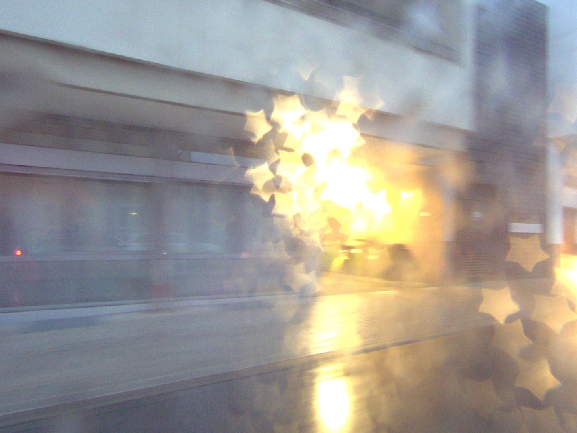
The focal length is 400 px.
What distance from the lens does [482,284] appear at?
10323 millimetres

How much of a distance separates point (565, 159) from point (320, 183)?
10014 millimetres

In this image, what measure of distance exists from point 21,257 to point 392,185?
977cm

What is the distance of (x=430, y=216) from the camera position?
11104mm

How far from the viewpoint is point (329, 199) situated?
15192 millimetres

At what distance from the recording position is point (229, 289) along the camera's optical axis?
7.85 metres

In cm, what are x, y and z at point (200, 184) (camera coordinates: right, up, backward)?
(-172, 60, -773)

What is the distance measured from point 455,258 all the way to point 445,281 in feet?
2.34

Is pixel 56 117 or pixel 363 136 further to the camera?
pixel 363 136

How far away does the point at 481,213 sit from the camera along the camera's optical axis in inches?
465

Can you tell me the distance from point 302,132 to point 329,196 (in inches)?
304

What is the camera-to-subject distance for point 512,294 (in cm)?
913

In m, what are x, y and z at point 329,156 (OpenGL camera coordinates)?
(1.03, 1.45, -10.10)

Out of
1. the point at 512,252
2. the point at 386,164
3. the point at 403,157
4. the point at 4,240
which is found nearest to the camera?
the point at 4,240

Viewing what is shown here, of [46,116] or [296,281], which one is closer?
[46,116]

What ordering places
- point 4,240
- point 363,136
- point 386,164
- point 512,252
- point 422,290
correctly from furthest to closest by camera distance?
point 512,252 → point 386,164 → point 422,290 → point 363,136 → point 4,240

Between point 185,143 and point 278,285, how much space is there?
3.33 meters

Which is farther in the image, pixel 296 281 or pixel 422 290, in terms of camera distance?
pixel 422 290

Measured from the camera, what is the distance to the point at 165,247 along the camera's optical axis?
696 cm

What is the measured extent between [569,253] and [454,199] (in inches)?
277

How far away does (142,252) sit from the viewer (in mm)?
6918

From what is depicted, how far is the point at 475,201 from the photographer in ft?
38.2

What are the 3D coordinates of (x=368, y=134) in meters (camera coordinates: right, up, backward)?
(1.51, 1.49, -7.57)
